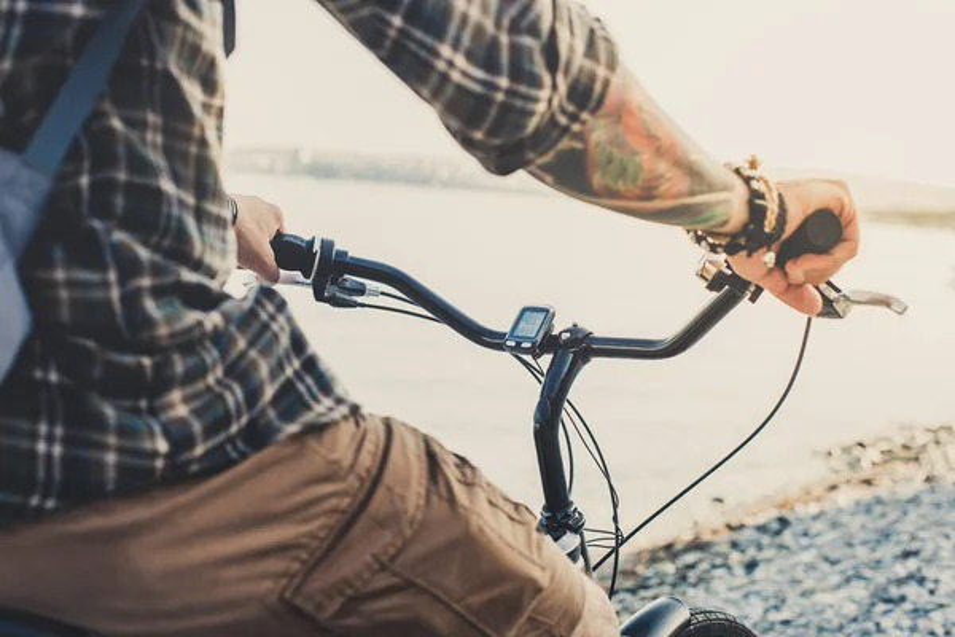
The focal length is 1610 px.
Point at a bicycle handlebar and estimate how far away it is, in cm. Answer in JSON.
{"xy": [481, 335], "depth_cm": 188.6}
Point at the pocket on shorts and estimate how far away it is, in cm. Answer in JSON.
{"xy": [363, 529], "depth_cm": 136.2}
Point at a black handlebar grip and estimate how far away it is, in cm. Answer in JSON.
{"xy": [812, 238], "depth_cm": 153.4}
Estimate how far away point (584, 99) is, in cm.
140.7
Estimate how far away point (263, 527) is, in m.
1.332
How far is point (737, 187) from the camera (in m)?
1.529
